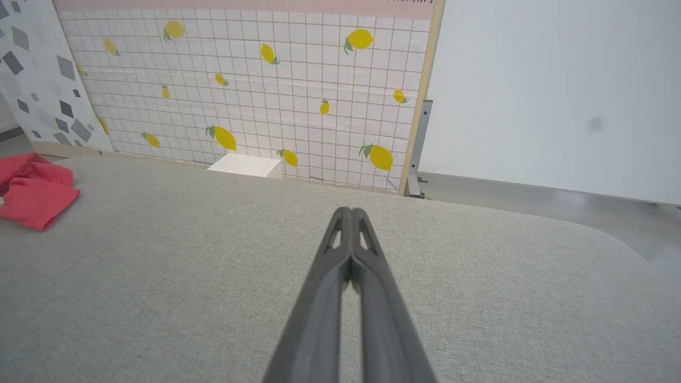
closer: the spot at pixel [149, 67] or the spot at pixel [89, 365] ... The spot at pixel [89, 365]
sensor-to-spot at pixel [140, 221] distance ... 335 millimetres
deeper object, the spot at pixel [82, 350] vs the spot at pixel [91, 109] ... The spot at pixel [91, 109]
